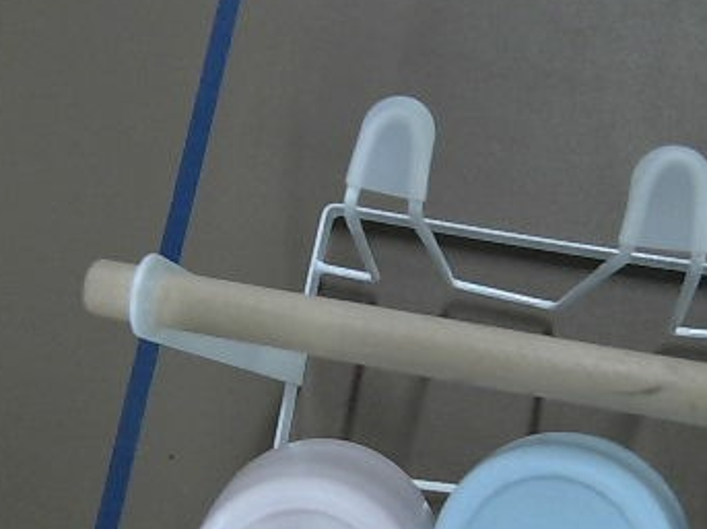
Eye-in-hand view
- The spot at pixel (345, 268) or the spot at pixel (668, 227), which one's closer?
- The spot at pixel (668, 227).
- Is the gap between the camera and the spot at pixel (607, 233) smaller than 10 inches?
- No.
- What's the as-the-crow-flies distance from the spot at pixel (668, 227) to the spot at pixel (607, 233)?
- 6.3 inches.
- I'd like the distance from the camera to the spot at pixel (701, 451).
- 14.0 inches.
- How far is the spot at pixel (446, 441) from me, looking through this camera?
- 14.6 inches.
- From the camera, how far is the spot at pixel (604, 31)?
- 15.7 inches.
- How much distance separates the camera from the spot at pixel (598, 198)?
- 15.1 inches.
